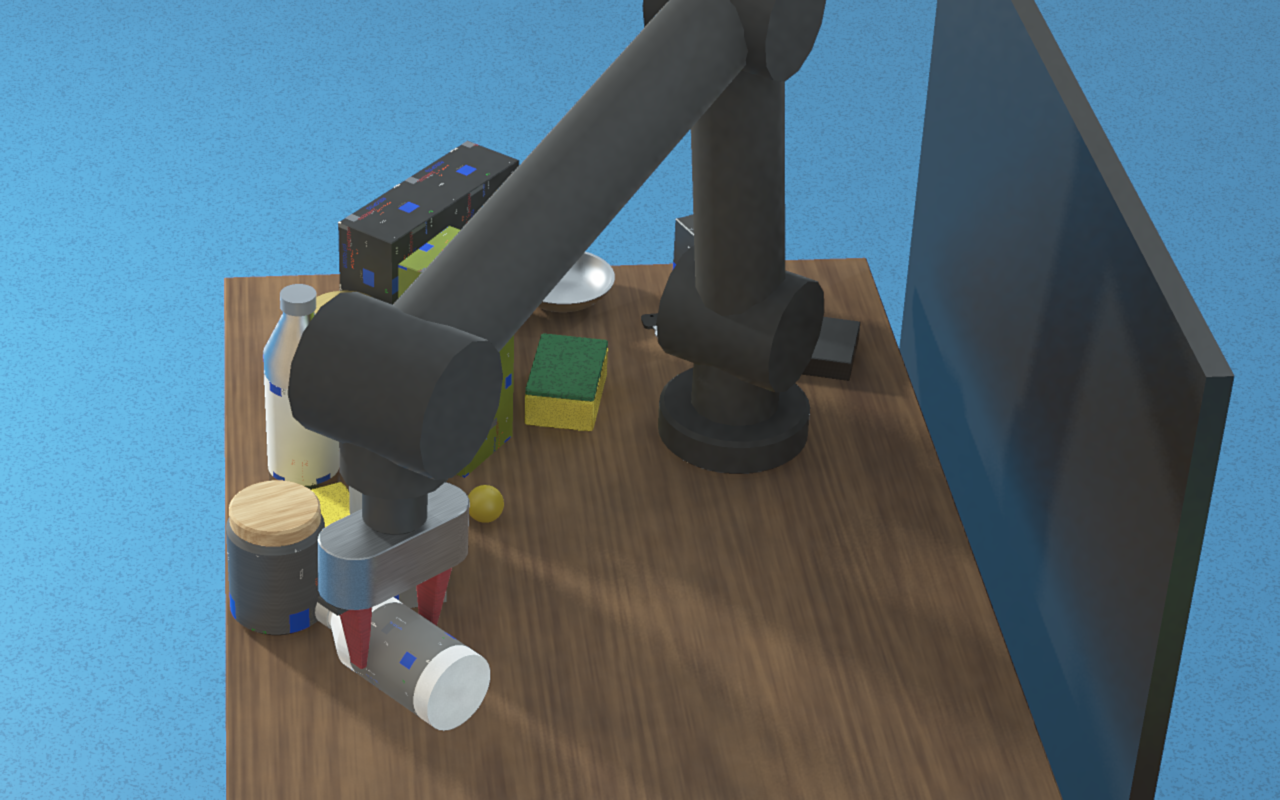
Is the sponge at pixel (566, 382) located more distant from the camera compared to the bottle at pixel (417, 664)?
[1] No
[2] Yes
[2]
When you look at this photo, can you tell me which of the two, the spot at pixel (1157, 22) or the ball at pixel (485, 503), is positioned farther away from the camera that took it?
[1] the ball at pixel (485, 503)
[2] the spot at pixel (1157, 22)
[2]
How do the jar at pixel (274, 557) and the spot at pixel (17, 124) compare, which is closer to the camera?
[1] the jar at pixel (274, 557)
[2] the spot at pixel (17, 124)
[1]
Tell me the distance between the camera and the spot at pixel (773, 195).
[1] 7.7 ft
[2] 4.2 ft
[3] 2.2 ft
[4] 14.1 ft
[1]
